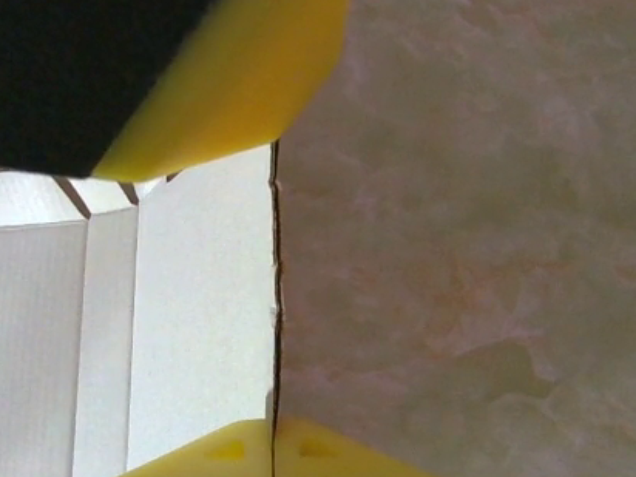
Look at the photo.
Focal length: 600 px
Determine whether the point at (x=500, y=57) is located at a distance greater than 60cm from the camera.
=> Nope
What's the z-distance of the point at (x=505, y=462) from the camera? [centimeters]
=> 29cm
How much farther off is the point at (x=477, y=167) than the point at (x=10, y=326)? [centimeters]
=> 5cm
